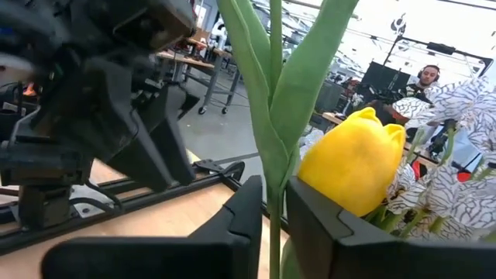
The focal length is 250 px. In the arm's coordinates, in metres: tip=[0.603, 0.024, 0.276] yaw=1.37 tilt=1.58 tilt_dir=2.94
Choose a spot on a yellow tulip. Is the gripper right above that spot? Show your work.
Yellow tulip: at (353, 158)
Spot straight below the gripper: (272, 183)
Offset right in the image ≈ 0.028 m
Offset up in the image ≈ -0.001 m
Image right, in the arm's axes = (cos(yaw), sin(yaw)) = (cos(1.37), sin(1.37)) = (0.199, 0.980)
Image up, in the arm's axes = (-sin(yaw), cos(yaw)) = (-0.980, 0.199)
Move = offset right * image right + offset up * image up = 0.028 * (0.199, 0.980) + (-0.001) * (-0.980, 0.199) = (0.007, 0.027) m
Target = tip + move = (0.603, 0.024) + (0.007, 0.027) = (0.610, 0.051) m
Length of the move = sqrt(0.007^2 + 0.027^2) = 0.028 m
Lined up (within 0.02 m)? 0.028 >= 0.02, so no
